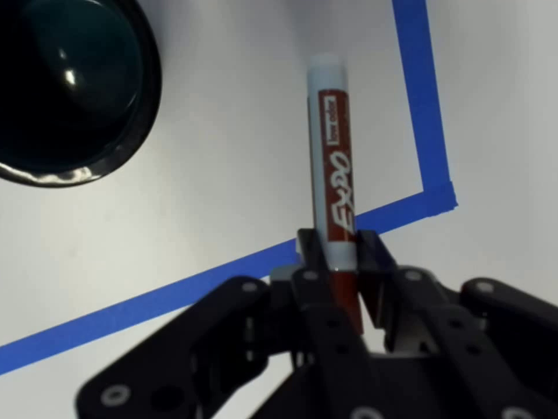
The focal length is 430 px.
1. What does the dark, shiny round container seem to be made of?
It seems to be made of glazed ceramic.
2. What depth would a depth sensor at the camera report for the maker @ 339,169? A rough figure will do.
roughly 17 cm
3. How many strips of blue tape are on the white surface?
Two
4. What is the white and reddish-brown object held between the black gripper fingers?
An Expo dry-erase marker
